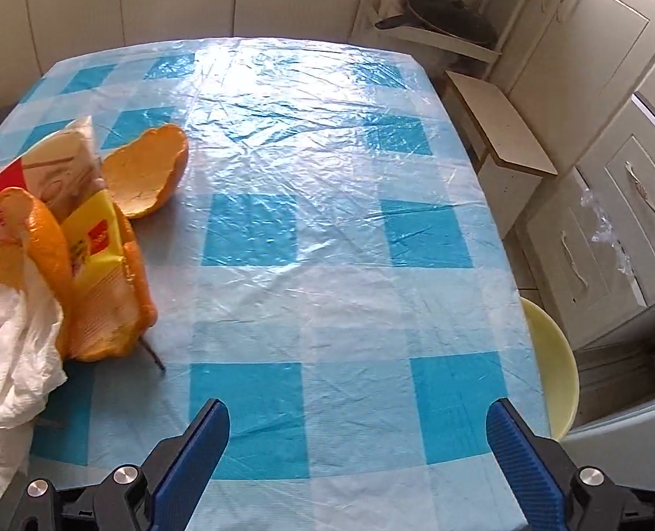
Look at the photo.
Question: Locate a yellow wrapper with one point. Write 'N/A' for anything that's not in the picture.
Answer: <96, 279>

